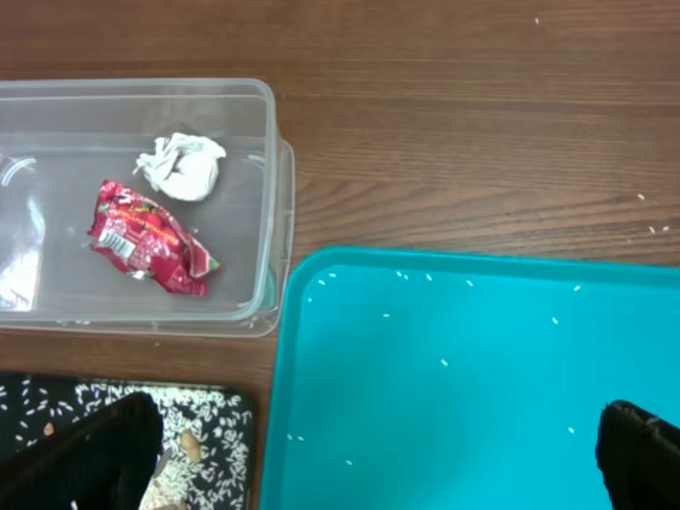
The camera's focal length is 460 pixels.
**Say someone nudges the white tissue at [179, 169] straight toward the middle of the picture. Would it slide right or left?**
right

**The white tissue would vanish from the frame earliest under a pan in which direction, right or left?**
right

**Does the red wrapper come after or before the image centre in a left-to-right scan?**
before

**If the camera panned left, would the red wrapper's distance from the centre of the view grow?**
no

